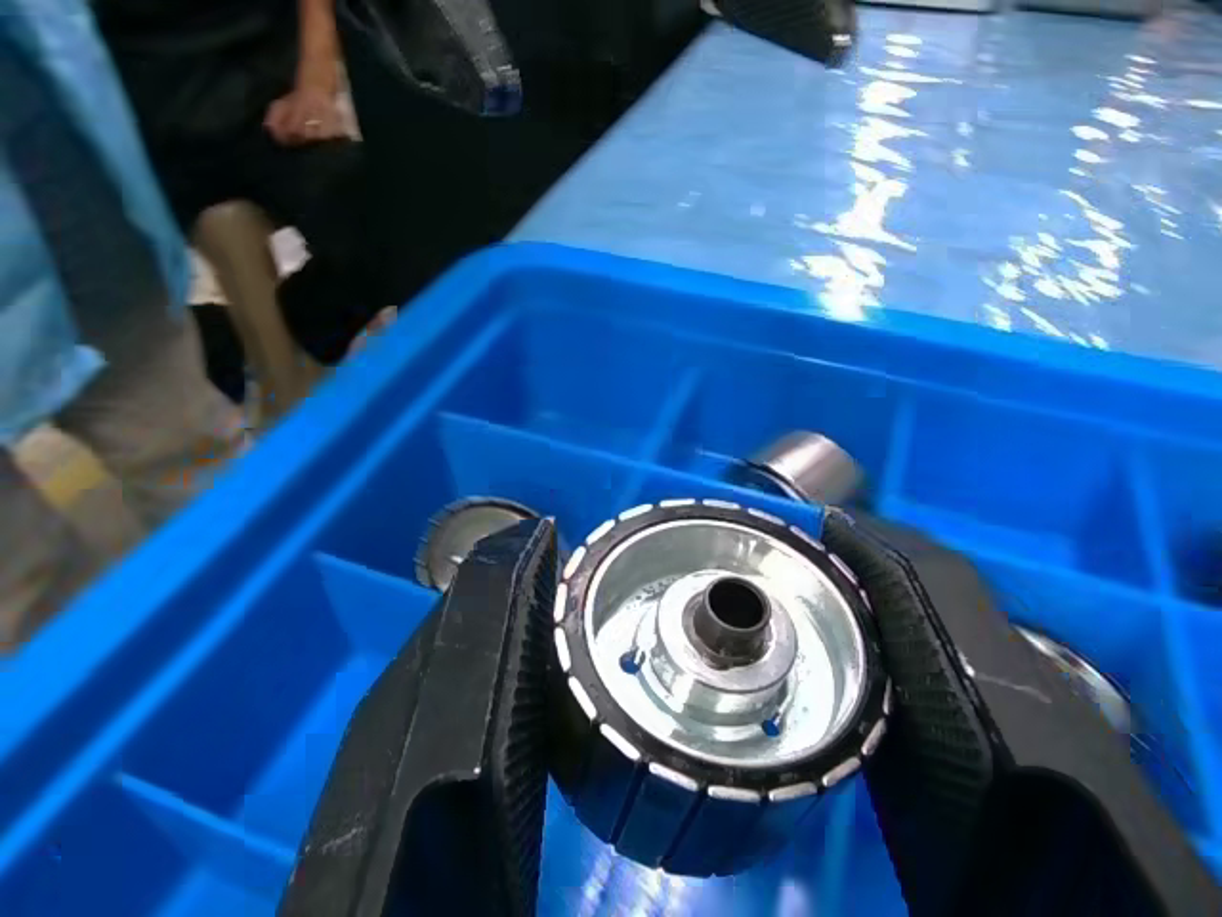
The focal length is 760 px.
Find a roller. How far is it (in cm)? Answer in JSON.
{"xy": [718, 642], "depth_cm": 7.2}
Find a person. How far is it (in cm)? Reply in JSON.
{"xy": [289, 113], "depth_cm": 90.7}
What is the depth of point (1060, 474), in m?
0.179
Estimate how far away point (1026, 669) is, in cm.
6.5
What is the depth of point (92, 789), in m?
0.113
